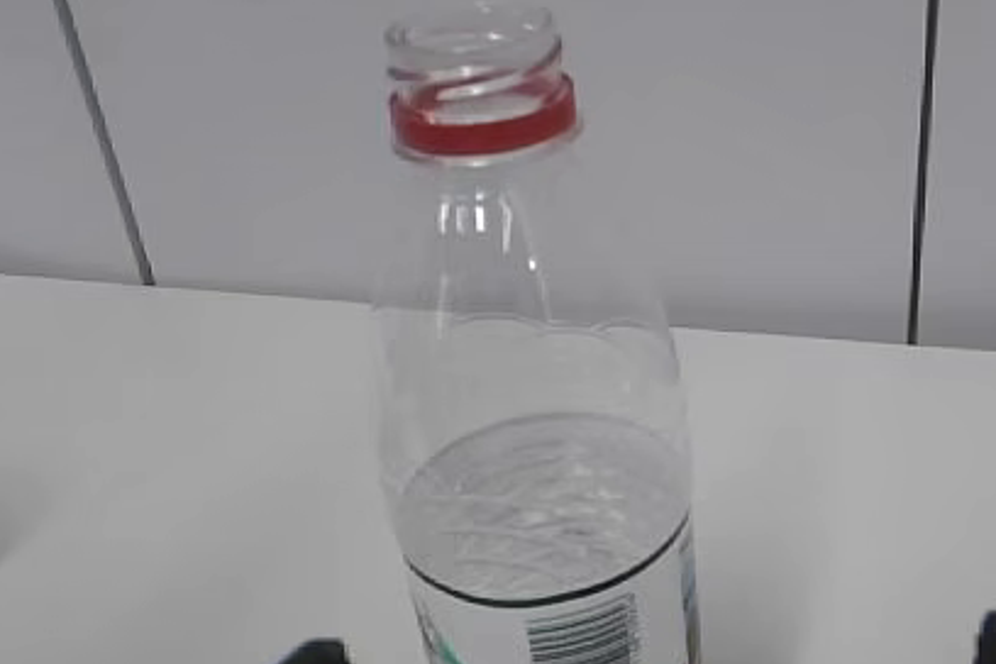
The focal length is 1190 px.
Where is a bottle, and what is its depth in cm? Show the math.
Location: (535, 452)
Endpoints: (388, 499), (689, 469)
Span in the image = √((689 - 388)² + (499 - 469)²) = 302 px
Actual span ≈ 6.1 cm
Distance = focal length × actual span / span in the image = 1190 × 6.1 / 302 = 24.0 cm
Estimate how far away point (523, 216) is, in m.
0.20
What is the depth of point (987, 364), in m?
0.53
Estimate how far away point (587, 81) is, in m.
0.54
